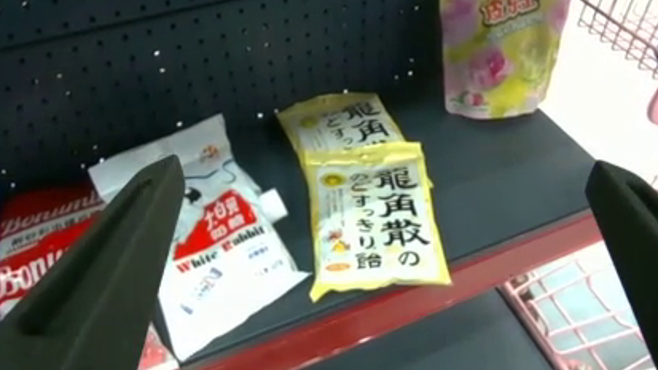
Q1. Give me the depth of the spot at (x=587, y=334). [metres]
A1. 0.987 m

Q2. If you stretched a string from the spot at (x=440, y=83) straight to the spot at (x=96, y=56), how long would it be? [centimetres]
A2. 42.4 cm

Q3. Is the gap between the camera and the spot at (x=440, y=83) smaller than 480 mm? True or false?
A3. false

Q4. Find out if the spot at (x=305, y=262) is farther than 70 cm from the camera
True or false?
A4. false

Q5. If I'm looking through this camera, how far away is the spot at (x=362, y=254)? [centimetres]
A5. 49.6 cm

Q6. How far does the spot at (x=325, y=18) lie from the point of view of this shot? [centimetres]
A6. 61.7 cm

